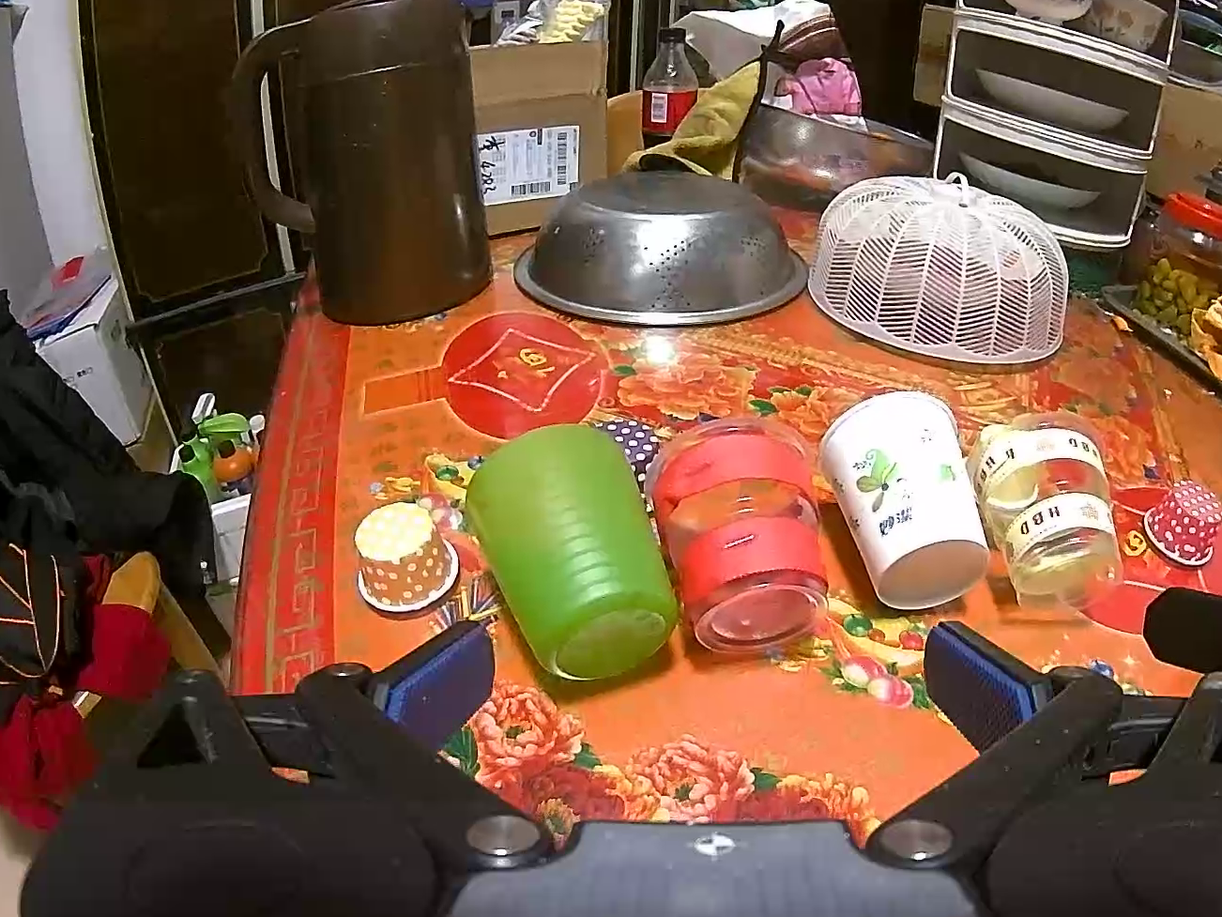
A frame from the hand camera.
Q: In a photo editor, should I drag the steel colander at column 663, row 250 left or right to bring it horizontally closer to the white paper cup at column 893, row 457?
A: right
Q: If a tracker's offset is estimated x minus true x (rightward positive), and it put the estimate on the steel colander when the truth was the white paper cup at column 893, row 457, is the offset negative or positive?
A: negative
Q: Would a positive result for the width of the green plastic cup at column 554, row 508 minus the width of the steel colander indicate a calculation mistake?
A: yes
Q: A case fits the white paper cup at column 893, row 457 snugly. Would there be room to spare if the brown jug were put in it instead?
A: no
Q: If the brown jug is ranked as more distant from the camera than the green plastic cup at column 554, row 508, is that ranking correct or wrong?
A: correct
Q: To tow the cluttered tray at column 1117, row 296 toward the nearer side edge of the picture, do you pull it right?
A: yes
